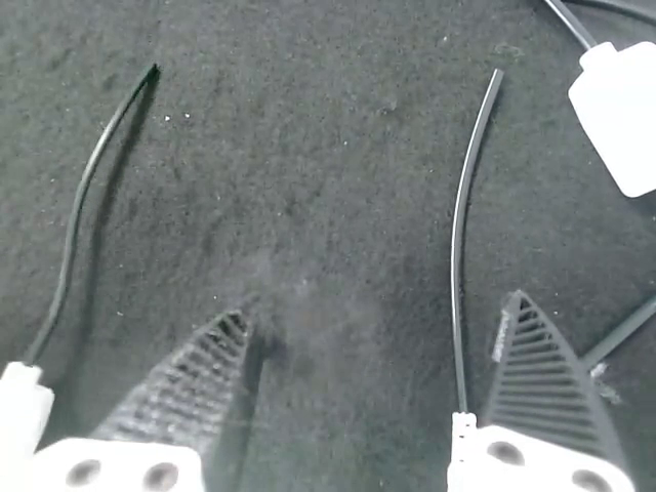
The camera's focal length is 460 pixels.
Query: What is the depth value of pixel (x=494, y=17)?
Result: 191 millimetres.
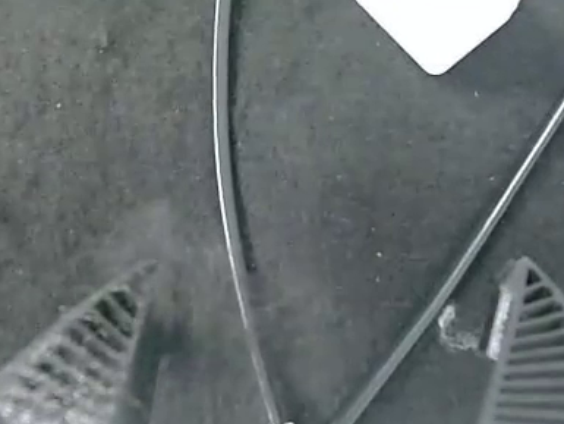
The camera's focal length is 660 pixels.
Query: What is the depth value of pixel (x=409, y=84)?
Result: 181 millimetres.
